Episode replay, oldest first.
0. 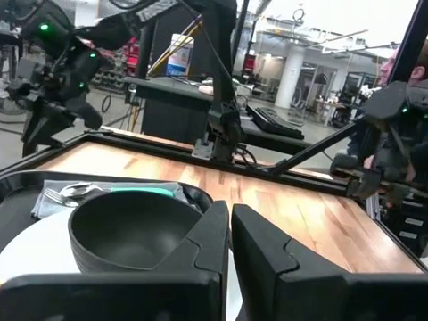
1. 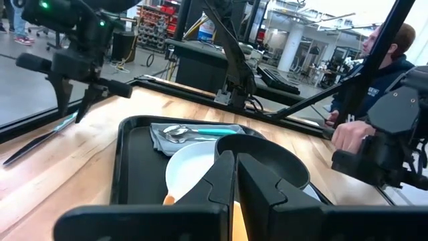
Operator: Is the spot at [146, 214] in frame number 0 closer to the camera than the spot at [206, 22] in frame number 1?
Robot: yes
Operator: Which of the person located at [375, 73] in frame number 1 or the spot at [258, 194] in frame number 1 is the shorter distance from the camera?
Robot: the spot at [258, 194] in frame number 1
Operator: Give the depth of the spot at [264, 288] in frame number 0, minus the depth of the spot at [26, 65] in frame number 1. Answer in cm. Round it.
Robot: -30 centimeters
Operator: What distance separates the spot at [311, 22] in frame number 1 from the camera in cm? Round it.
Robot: 378 centimeters
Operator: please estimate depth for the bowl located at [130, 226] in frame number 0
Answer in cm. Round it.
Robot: 37 centimeters
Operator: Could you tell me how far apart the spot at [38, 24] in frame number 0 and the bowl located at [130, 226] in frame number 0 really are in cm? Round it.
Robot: 36 centimeters
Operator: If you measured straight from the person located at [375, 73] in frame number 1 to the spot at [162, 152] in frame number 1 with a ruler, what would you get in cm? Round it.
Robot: 67 centimeters
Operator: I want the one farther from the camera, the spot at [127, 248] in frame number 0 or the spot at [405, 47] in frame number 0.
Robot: the spot at [405, 47] in frame number 0
